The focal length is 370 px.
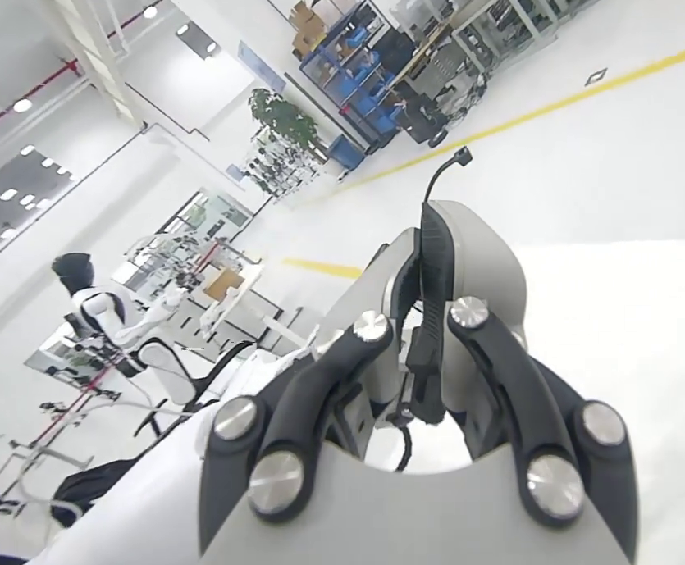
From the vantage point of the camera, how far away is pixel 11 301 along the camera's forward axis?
5855 millimetres

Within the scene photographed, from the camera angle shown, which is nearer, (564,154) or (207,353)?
(564,154)

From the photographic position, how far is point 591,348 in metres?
0.40

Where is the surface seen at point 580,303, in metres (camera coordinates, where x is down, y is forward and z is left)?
(0.030, 0.437, -0.313)

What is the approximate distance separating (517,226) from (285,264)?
3570 millimetres

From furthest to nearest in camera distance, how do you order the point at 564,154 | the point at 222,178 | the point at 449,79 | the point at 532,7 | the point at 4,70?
the point at 222,178
the point at 4,70
the point at 449,79
the point at 532,7
the point at 564,154

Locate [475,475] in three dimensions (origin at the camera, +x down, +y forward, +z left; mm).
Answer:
(32, 63, -23)

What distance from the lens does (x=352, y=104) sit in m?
4.78

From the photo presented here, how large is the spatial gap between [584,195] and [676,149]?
1.260 ft

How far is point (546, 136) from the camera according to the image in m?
1.93

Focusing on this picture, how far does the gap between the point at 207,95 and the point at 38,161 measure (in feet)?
8.09

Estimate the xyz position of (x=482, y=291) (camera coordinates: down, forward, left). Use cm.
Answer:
(0.2, 9.1, -3.6)

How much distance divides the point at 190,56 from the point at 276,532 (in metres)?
7.76

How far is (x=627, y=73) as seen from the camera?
63.89 inches

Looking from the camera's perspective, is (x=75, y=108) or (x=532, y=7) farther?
(x=75, y=108)

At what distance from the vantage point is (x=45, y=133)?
6109 millimetres

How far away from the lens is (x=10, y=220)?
19.904ft

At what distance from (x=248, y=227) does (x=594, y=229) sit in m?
5.89

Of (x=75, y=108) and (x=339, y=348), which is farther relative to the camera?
(x=75, y=108)

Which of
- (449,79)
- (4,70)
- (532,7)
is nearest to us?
(532,7)

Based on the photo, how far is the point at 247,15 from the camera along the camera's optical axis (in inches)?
179.22

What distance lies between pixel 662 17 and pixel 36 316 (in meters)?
7.43

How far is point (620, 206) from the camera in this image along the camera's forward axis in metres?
1.24
